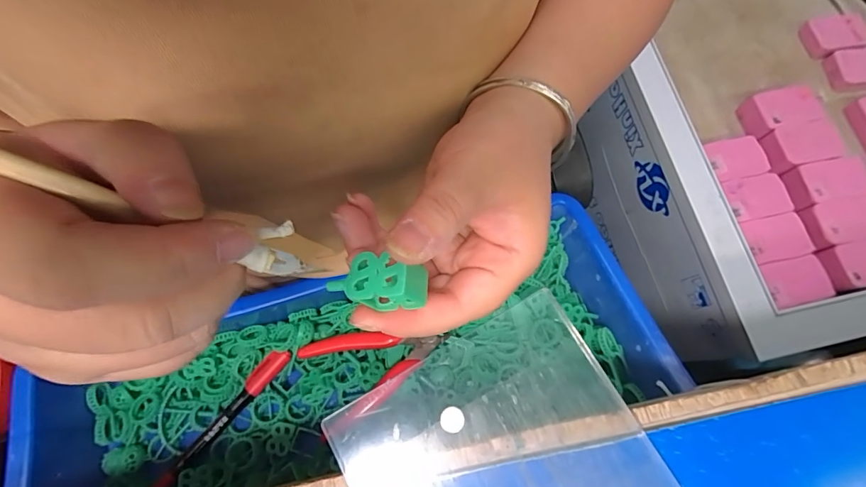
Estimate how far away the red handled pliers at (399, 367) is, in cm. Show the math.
Edge pixels: (297, 352), (425, 358)
Physical size parallel to the image plane ≈ 10.2 cm
Size in the image = √((425 − 297)² + (358 − 352)²) = 128 px
Focal length ≈ 420 px
Distance from the camera = focal length × physical size / size in the image = 420 × 10.2 / 128 = 33.5 cm
